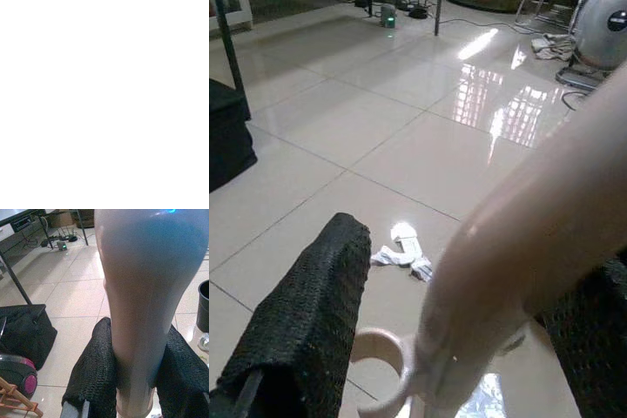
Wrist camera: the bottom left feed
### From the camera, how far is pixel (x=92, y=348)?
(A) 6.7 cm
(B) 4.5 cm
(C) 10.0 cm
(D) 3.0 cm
A

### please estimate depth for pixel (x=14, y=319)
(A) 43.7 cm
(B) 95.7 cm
B

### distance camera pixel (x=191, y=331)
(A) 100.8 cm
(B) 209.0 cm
A

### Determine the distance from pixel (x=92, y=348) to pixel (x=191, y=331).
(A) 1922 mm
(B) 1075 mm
B

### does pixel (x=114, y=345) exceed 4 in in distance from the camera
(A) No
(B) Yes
A

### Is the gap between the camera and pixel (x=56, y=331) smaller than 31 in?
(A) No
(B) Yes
A

